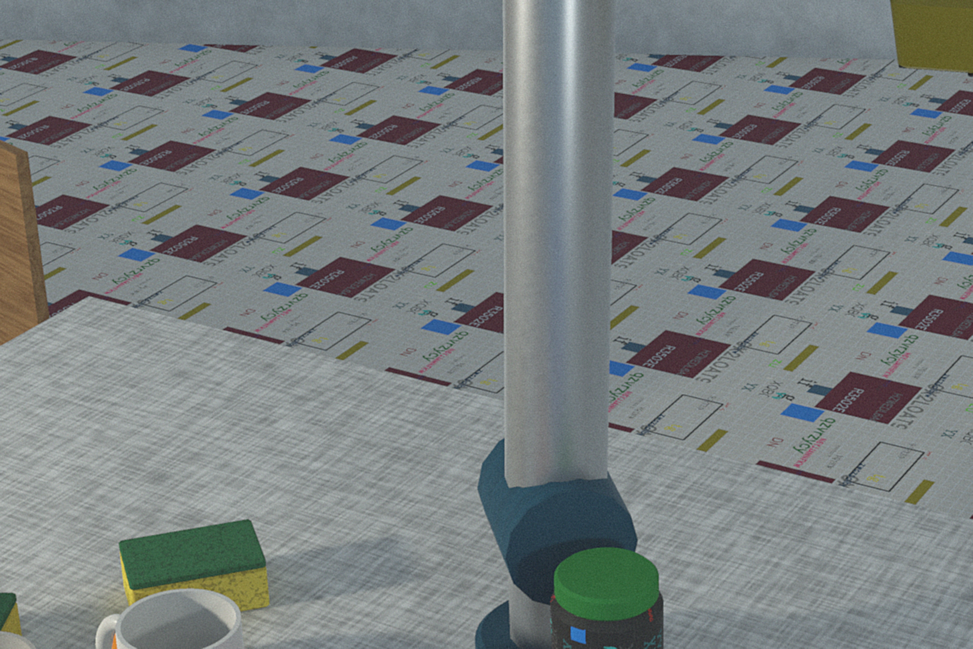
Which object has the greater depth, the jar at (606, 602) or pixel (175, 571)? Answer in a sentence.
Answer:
Pixel (175, 571) lies farther out.
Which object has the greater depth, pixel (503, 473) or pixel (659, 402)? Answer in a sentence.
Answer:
Pixel (659, 402) lies farther out.
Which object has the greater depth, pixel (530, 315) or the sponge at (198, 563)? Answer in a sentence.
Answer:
The sponge at (198, 563) lies farther out.
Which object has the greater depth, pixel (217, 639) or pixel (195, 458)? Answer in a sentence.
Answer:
Pixel (195, 458) lies farther out.
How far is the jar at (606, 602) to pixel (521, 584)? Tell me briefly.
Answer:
Best guess: 0.10 m.
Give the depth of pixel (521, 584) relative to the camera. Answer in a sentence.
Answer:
The depth is 1.38 m.
